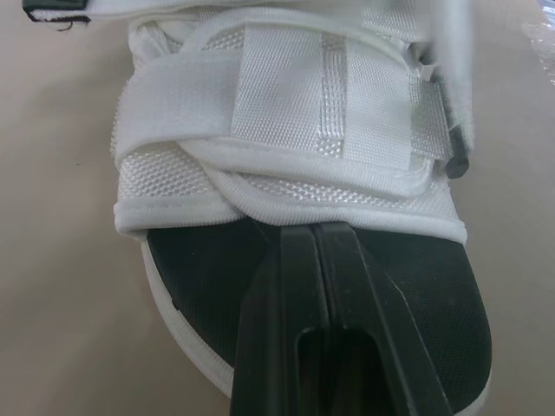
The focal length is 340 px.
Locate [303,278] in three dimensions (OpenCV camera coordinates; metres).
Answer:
(0.005, 0.013, 0.062)

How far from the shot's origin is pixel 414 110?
10.8cm

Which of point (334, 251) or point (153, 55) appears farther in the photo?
point (153, 55)

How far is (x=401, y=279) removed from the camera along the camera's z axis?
0.303ft

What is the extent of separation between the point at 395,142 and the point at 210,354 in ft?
0.258

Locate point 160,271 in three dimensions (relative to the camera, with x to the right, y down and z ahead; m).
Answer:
(-0.032, 0.017, 0.093)

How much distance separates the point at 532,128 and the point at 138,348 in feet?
0.734

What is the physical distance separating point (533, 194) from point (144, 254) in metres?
0.167

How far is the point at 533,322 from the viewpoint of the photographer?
11.2 centimetres

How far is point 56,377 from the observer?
0.085 m

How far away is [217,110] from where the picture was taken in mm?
91

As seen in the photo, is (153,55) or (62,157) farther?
(62,157)

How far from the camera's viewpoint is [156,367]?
0.291 feet

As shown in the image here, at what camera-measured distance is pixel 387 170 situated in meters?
0.095

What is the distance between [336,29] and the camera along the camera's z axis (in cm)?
10.0

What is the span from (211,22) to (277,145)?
1.80 inches

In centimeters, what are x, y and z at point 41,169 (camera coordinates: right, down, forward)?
(-8.8, -1.4, 12.5)

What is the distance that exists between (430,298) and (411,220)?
0.073 ft

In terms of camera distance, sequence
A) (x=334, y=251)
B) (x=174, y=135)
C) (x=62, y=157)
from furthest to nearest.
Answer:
(x=62, y=157) → (x=174, y=135) → (x=334, y=251)

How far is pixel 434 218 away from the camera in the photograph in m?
0.099

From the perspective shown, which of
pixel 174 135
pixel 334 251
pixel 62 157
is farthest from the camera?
pixel 62 157

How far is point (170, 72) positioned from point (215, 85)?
0.016 meters

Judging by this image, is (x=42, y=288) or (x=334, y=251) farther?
(x=42, y=288)
